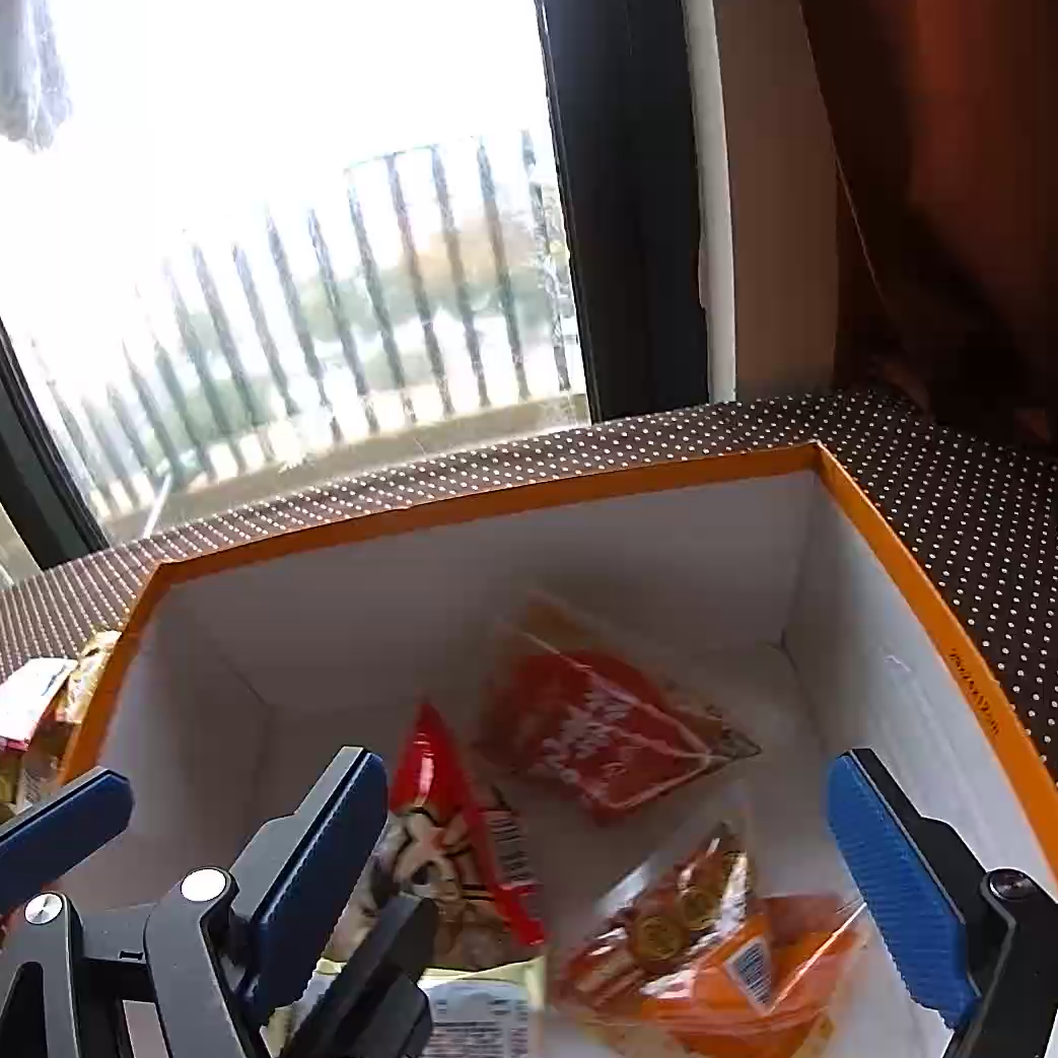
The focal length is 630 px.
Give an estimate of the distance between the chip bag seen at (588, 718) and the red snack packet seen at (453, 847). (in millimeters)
65 mm
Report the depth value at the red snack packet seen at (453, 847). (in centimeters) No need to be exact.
The red snack packet seen at (453, 847) sits about 19 cm away.
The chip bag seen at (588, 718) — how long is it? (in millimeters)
84 mm.
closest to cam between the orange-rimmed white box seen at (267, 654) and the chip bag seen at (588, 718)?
The chip bag is the nearer one.
